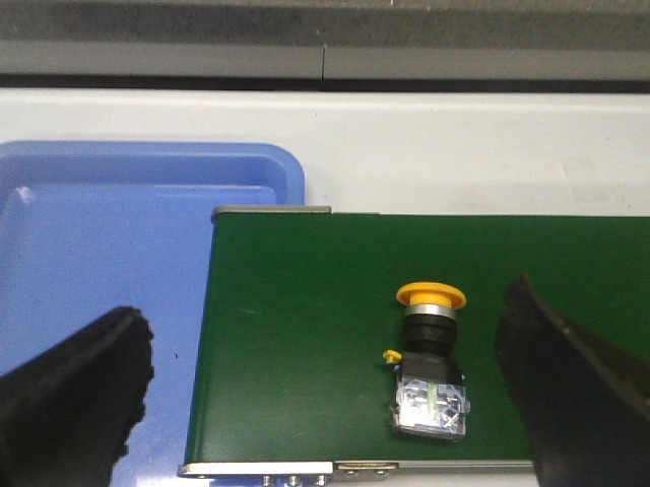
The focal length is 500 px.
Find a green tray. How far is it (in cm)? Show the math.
Location: (295, 386)
Edge pixels: (417, 465), (420, 216)
Size in the image = sqrt((420 - 417)**2 + (465 - 216)**2) = 249 px
True size ~ 14.6 cm
Depth = focal length * true size / size in the image = 500 * 14.6 / 249 = 29.3 cm
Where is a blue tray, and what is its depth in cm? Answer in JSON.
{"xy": [107, 227], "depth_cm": 39.2}
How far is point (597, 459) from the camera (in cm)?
7.1
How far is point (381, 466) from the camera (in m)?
0.256
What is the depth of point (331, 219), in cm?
32.5
